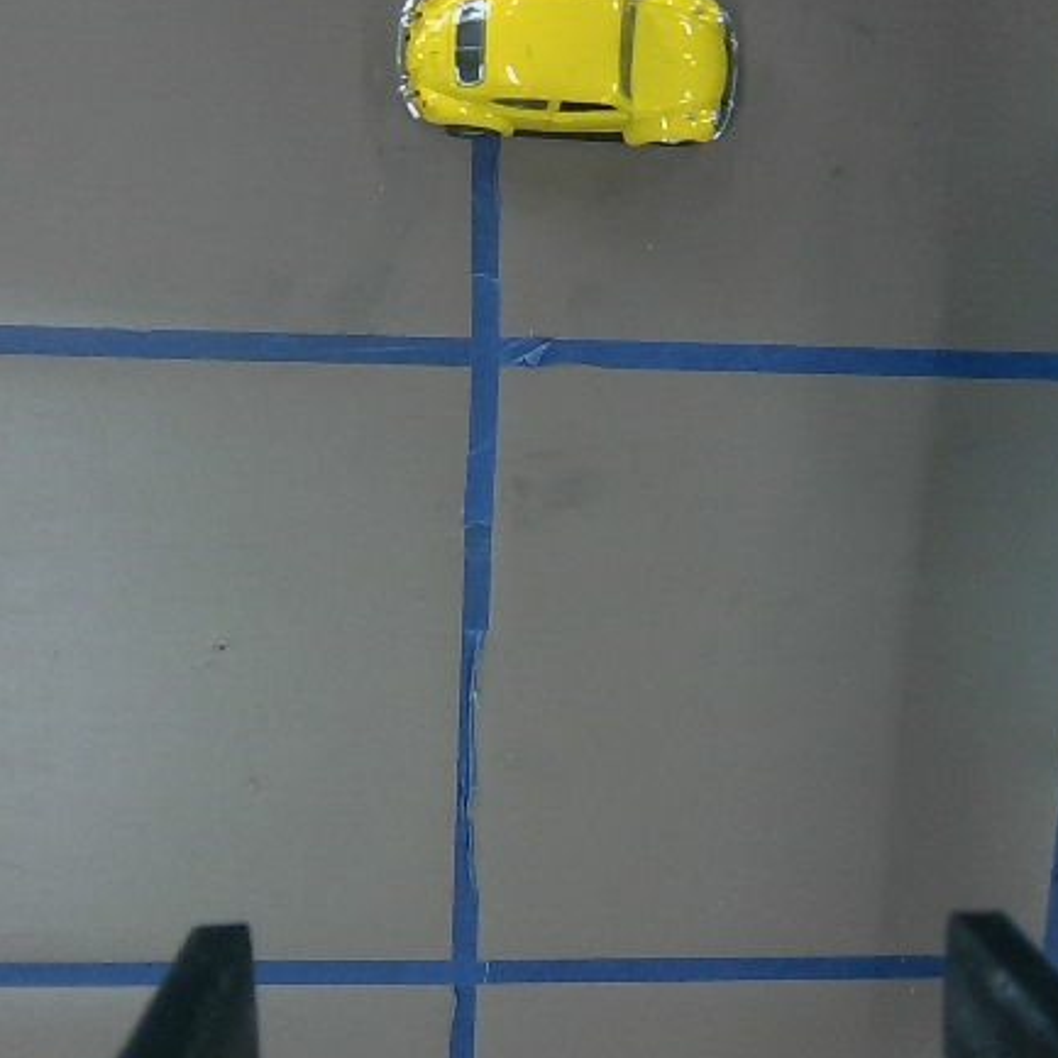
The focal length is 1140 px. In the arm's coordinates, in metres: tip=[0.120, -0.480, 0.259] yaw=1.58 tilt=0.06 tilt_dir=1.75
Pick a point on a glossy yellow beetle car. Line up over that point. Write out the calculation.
Glossy yellow beetle car: pixel (499, 57)
Going straight down, the gripper lands at: (498, 618)
Gap right in the picture ≈ 0.004 m
Gap up in the picture ≈ 0.188 m
Picture right, in the arm's axes = (cos(yaw), sin(yaw)) = (cos(1.58), sin(1.58)) = (-0.009, 1.000)
Picture up, in the arm's axes = (-sin(yaw), cos(yaw)) = (-1.000, -0.009)
Move = gap right × picture right + gap up × picture up = 0.004 × (-0.009, 1.000) + 0.188 × (-1.000, -0.009) = (-0.188, 0.002) m
Goal = tip + move = (0.120, -0.480) + (-0.188, 0.002) = (-0.068, -0.478) m
Length of the move = √((-0.188)² + 0.002²) = 0.188 m
Lined up already (within 0.02 m)? 0.188 ≥ 0.02, so no
